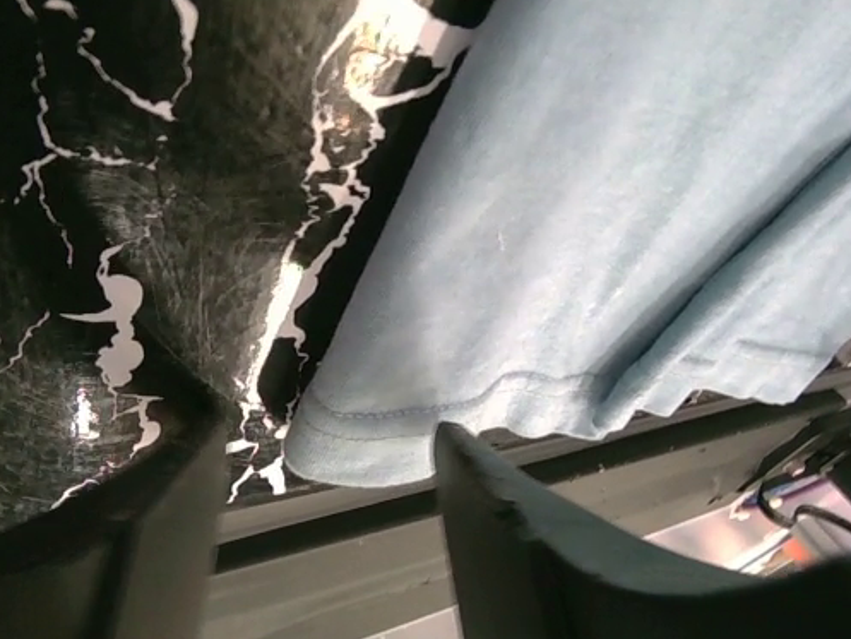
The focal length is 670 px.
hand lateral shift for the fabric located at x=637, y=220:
Right: 6.9 centimetres
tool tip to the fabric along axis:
3.7 centimetres
